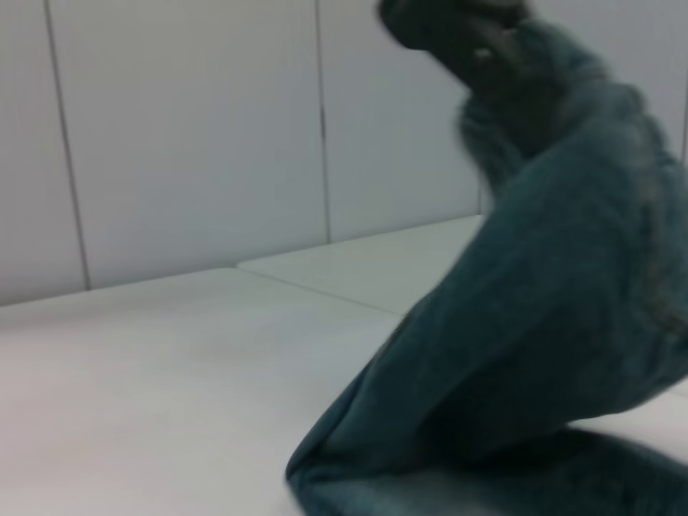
Operator: is the camera less than 79cm away from pixel (151, 384)
Write 1 for yes and 0 for no.
Robot: 1
Operator: What distance separates pixel (267, 85) from the camera?
Robot: 99.2cm
Operator: Depth reading at pixel (315, 332)?
Robot: 65.0cm
Operator: Roughly how much farther back than pixel (158, 23) is pixel (433, 116)?
Robot: 36.7cm
Operator: Checking: how far is pixel (560, 468) from my camera right now?
Robot: 37.7cm
Operator: Along the viewing direction, how far away is pixel (69, 148)?
Robot: 82.3cm
